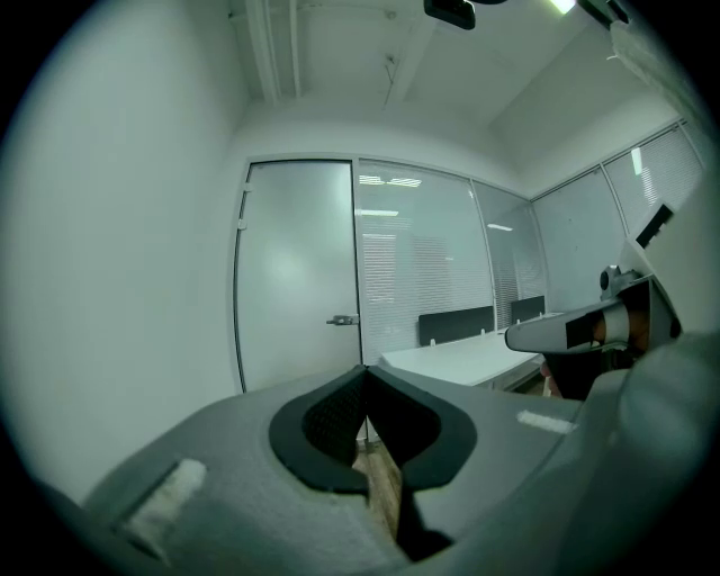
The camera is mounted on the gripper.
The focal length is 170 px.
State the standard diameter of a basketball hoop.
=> A standard basketball hoop is 18 inches, or about 46 centimetres, in diameter.
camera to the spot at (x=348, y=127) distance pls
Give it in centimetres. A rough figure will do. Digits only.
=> 127
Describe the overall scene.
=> A wide-angle view shows a white-walled office with a frosted glass door and glass partitions with blinds. A long white desk with dark divider panels runs along the glass. Grey gripper parts with black jaws fill the foreground, and another gripper-like device is visible on the right.
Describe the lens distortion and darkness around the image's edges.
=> Strong fisheye distortion with dark, vignetted corners.
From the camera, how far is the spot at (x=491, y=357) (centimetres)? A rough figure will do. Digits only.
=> 77
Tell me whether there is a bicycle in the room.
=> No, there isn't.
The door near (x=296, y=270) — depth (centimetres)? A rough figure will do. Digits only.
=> 107
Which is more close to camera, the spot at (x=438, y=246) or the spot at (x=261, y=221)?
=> spot at (x=261, y=221)
